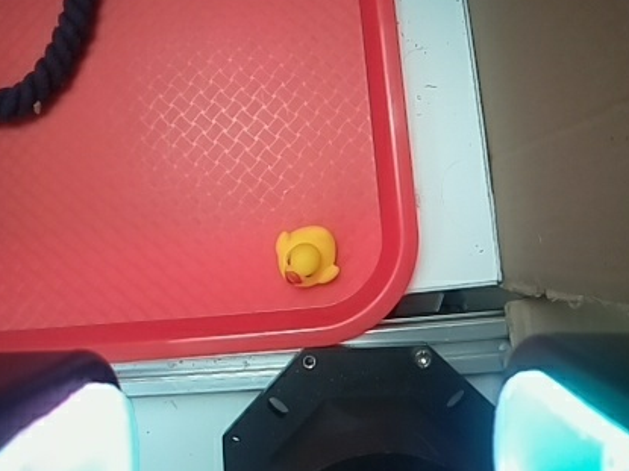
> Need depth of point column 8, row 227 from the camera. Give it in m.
0.283 metres
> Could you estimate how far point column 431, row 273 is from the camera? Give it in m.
0.294 metres
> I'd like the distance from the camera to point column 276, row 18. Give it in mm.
287 millimetres
